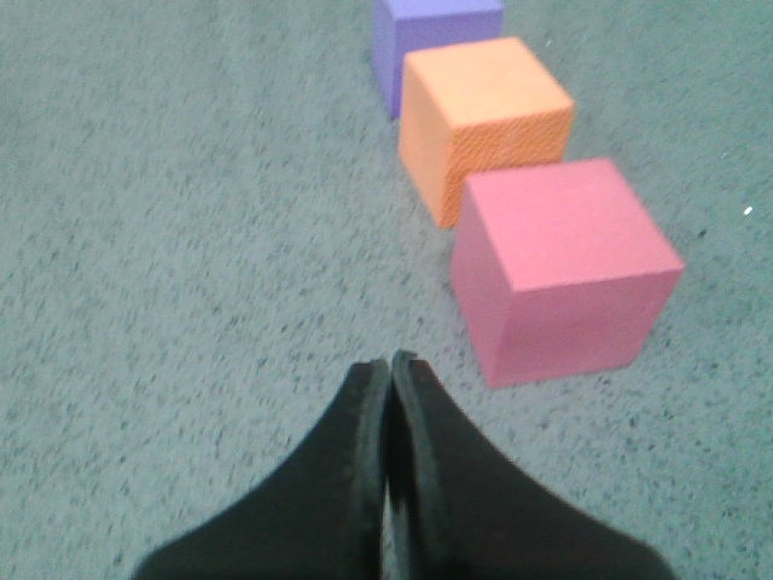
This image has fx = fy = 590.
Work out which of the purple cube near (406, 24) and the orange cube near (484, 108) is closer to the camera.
The orange cube, by the look of it.
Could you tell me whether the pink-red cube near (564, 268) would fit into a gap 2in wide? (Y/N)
N
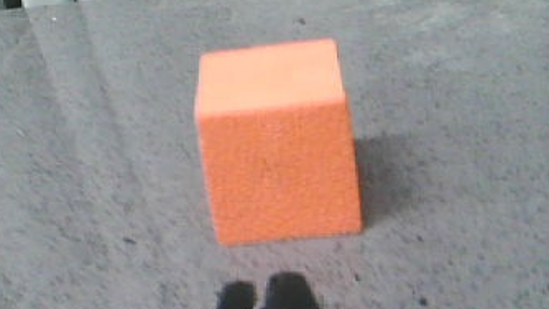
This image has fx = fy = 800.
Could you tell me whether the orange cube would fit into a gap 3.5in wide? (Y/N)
Y
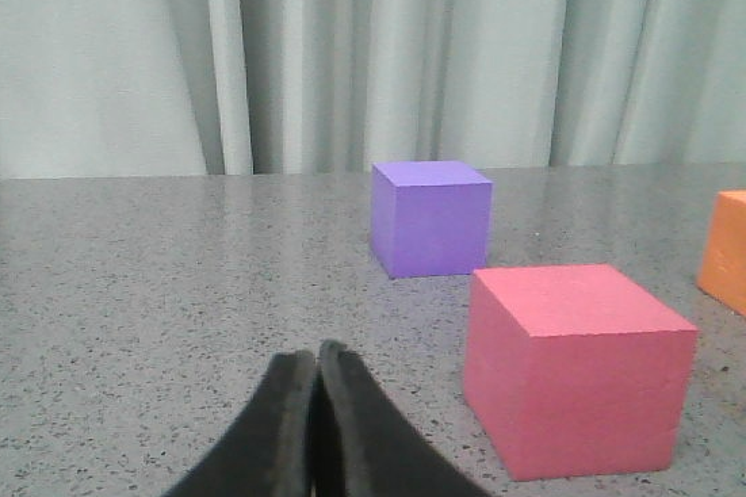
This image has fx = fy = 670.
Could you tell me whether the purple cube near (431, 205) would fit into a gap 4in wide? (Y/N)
Y
